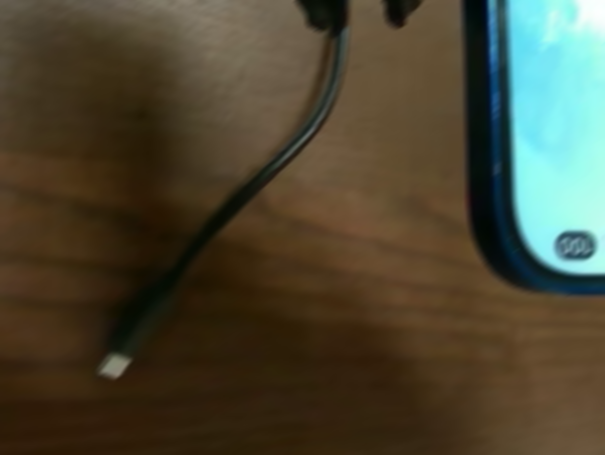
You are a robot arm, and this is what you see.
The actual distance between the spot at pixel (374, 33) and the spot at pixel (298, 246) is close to 9.4 centimeters.
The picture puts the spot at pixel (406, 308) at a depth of 26.8 centimeters.
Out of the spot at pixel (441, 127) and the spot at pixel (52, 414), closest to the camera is the spot at pixel (52, 414).
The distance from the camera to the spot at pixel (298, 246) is 23.7 centimeters.
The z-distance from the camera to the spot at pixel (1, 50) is 18.2 centimeters.
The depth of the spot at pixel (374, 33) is 25.2 centimeters.
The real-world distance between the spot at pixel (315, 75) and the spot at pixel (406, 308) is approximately 10.6 centimeters.
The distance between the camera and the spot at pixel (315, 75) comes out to 23.7 centimeters.
